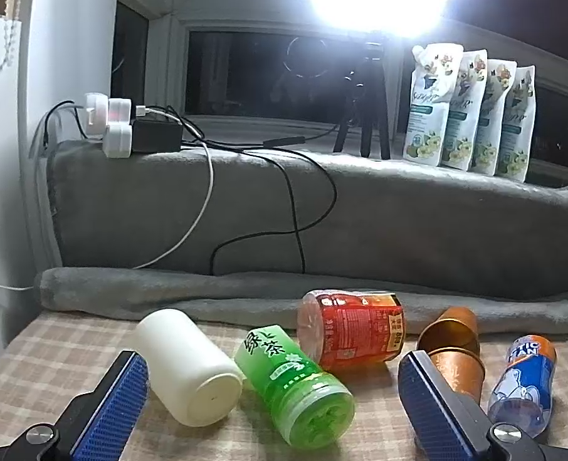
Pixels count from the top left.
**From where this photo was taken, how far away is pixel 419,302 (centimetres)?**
46.6

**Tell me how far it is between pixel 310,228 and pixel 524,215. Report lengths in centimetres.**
31.3

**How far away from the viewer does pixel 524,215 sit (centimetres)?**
47.7

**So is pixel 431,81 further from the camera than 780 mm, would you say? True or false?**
false

